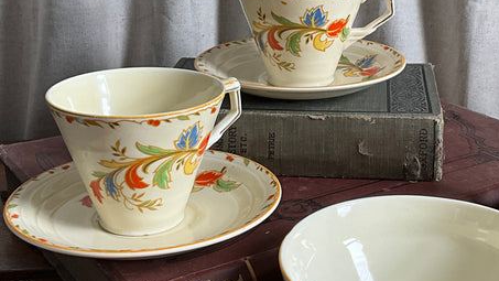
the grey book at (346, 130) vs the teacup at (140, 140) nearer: The teacup
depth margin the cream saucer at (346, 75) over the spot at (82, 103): 0.120 m
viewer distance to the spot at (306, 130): 0.742 m
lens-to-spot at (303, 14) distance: 0.738 m
